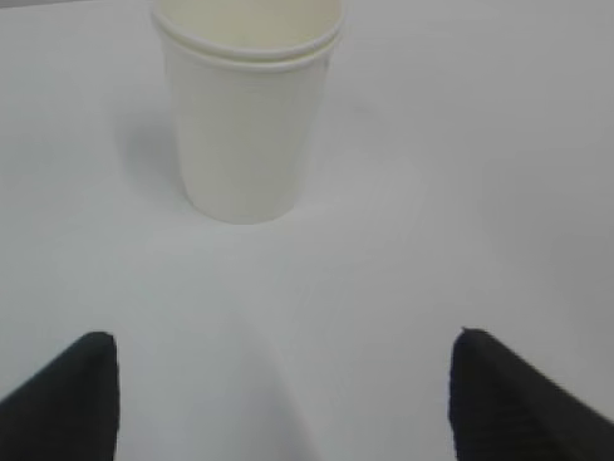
> Estimate how far from the lens the small off-white paper cup at 247,91 is.
a: 90 centimetres
b: 188 centimetres
c: 43 centimetres
d: 20 centimetres
d
> In this picture, how far from the camera is the spot at 373,207?
a: 27 centimetres
b: 14 centimetres
a
> Please compute the straight-line distance between the small off-white paper cup at 247,91 and the spot at 435,89.
a: 5 centimetres
b: 9 centimetres
c: 17 centimetres
c
> In three-dimensional space, how far apart are the spot at 112,307 and the spot at 328,402?
a: 3 centimetres
b: 2 centimetres
c: 8 centimetres
d: 5 centimetres
c
> How far back from the lens is the spot at 328,402?
a: 20 centimetres
b: 10 centimetres
a
> What distance is the spot at 531,204 from the camera at?
a: 10 centimetres
b: 17 centimetres
c: 28 centimetres
c
